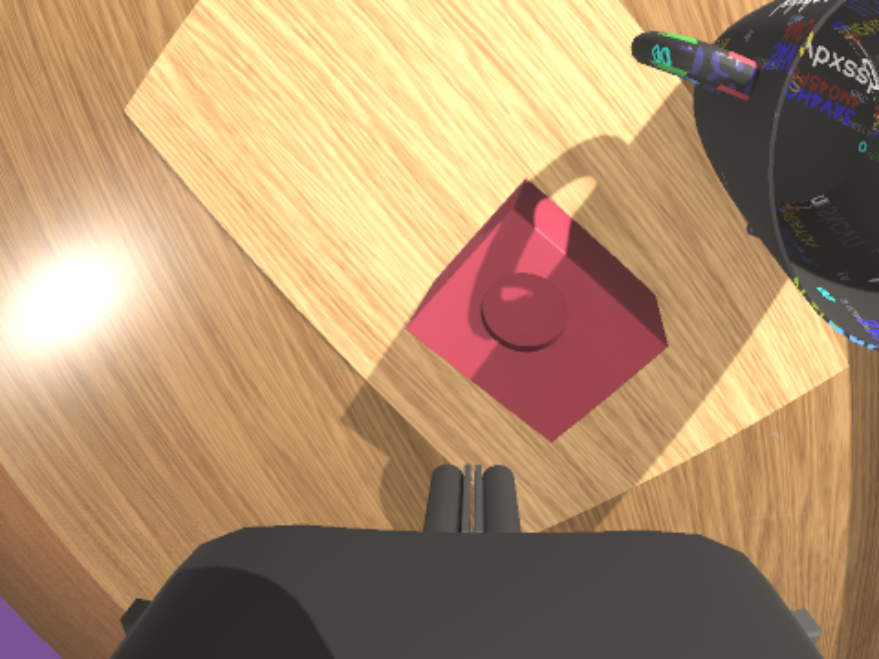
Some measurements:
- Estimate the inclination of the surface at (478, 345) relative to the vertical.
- 90 deg
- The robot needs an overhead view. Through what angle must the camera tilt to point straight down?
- 31 deg
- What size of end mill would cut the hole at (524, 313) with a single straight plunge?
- 3.3 centimetres
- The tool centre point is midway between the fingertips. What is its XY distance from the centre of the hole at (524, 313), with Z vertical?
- 1.3 centimetres
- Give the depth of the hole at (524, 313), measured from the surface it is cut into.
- 0.5 centimetres
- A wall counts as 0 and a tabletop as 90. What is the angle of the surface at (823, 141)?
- 90 deg
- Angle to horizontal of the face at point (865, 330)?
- 90 deg
